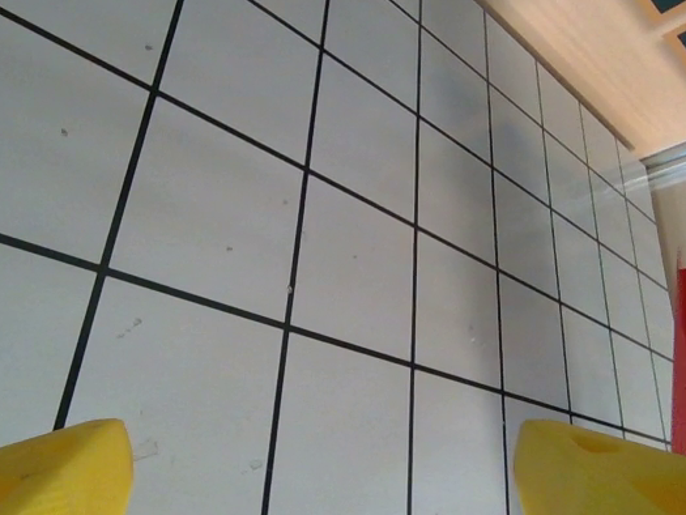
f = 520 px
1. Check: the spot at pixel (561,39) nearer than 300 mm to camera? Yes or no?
no
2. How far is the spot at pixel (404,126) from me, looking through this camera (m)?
0.40 m
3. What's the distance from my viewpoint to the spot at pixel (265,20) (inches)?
13 in
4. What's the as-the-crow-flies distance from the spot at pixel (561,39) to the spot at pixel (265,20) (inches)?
17 in
